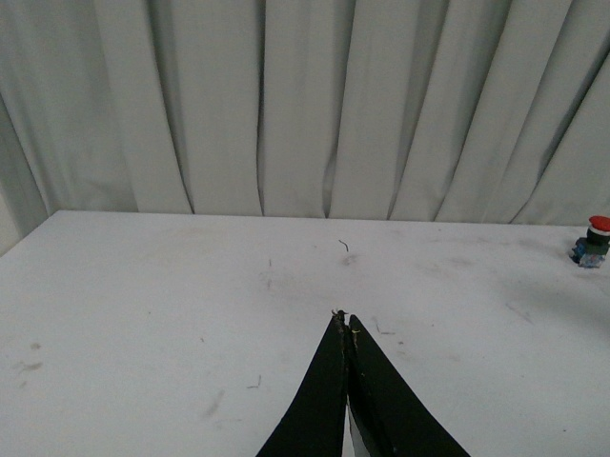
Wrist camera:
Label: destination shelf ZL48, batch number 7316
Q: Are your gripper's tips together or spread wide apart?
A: Close together
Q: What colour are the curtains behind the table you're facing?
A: They are a pale grey or off-white.
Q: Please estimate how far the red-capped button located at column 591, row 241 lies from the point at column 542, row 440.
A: 35.8 cm
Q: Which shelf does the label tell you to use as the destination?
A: The destination shelf is ZL48.
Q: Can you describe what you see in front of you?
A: I see a mostly empty white table with scuffs and small dark marks on its surface, and pale pleated curtains hanging behind it. A small device with a round red top sits at the far right edge. The dark, pointed tips of my gripper reach in from the bottom of the view.
